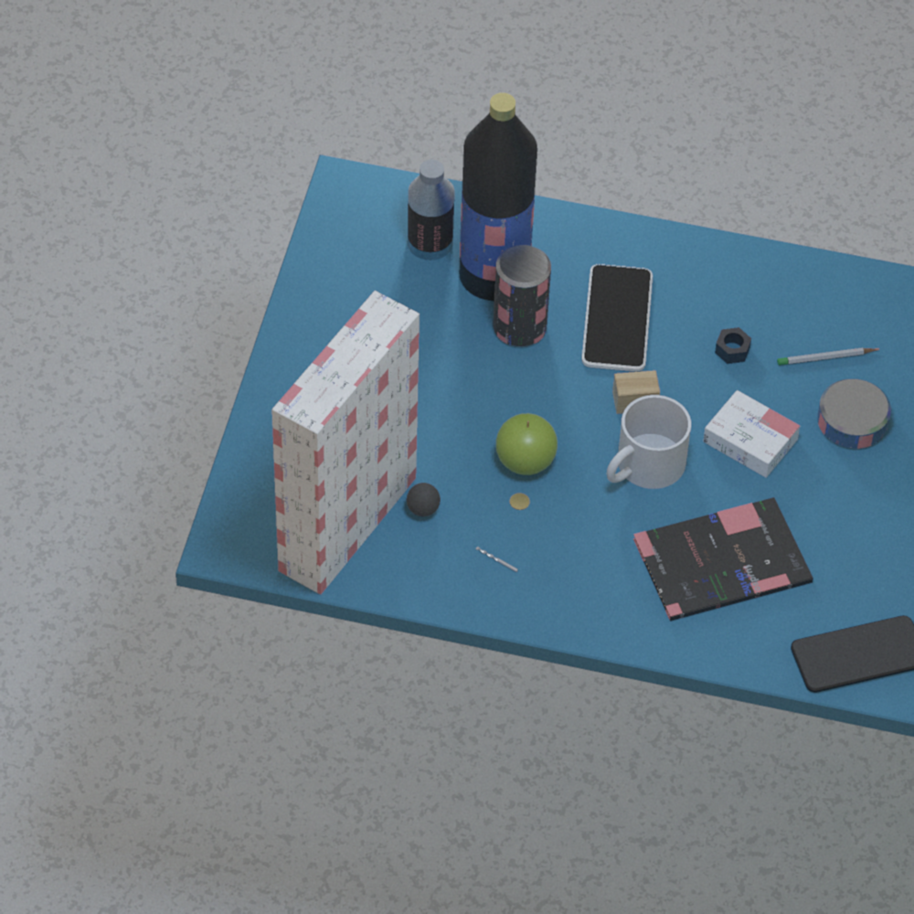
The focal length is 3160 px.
A string stretched from the spot at (430,44) to the phone at (855,653) would measure 1.93 metres.
A string stretched from the block at (633,387) to the spot at (747,566) would measure 0.27 metres.
A string stretched from the spot at (218,312) to the bottle at (495,194) would measure 1.21 metres.
A string stretched from the spot at (179,32) to the spot at (445,182) would measure 1.49 metres.
A string stretched from the spot at (473,206) to the pencil at (823,356) would measure 0.47 metres.
In camera coordinates, the phone at (855,653) has a depth of 3.59 metres.
